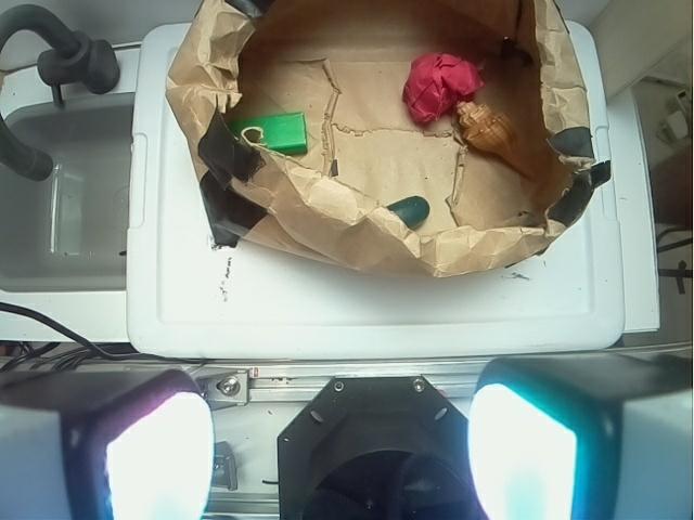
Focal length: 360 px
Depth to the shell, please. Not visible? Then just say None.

Approximately 27 centimeters.

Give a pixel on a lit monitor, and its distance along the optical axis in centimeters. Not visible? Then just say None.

None

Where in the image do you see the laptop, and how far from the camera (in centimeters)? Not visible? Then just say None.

None

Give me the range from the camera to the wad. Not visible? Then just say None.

Approximately 26 centimeters.

